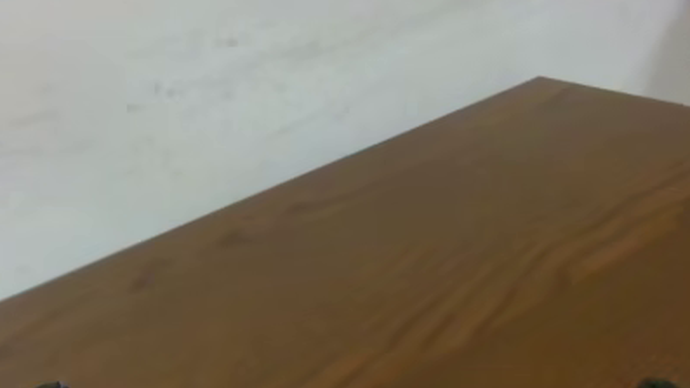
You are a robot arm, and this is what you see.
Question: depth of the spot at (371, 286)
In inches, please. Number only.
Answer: 17.1

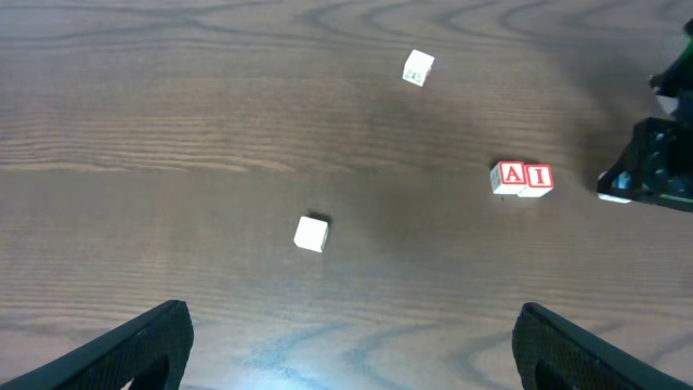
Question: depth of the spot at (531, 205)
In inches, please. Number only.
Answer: 16.9

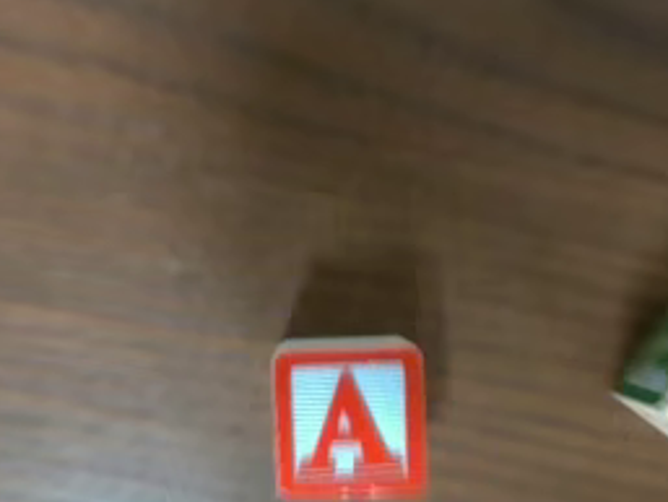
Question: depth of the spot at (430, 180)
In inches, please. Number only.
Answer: 7.8

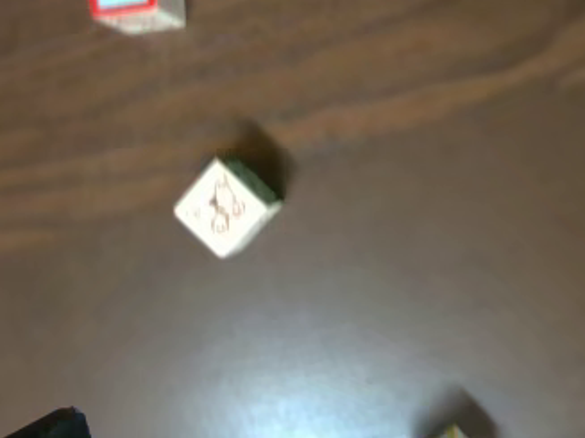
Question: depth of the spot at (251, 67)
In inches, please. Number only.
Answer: 10.8

